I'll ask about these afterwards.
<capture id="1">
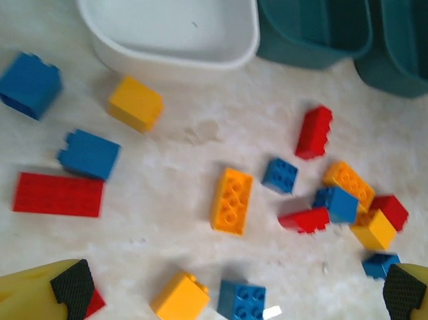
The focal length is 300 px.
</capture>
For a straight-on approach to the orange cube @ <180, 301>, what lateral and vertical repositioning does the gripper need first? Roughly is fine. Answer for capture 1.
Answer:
Left 48mm; down 142mm.
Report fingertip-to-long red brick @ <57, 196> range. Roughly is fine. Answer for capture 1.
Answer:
Approximately 208mm.
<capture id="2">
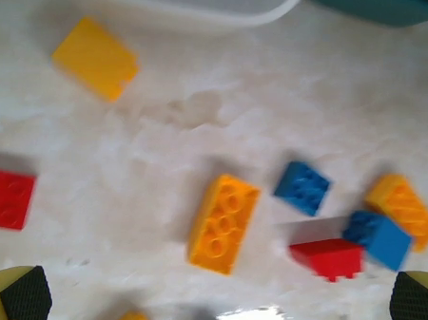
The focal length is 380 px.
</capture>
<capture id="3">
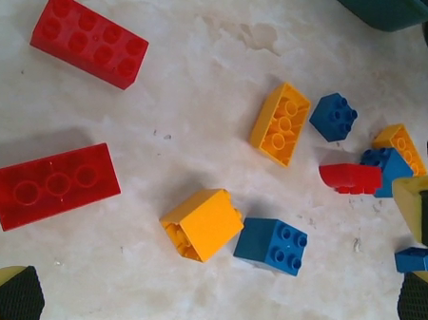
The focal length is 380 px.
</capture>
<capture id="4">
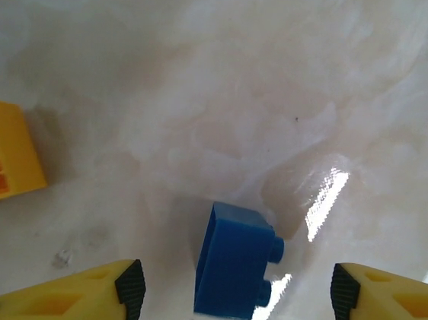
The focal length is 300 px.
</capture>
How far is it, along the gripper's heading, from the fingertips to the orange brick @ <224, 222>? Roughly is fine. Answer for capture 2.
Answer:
Approximately 141mm.
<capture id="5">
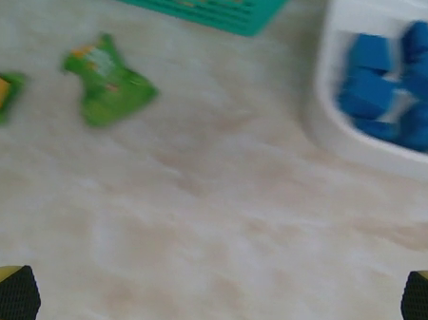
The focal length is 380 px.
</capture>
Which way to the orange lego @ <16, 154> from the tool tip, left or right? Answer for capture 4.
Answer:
Left.
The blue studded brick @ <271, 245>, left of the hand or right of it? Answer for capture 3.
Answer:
Right.
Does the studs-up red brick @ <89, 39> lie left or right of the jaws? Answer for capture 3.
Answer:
Left.
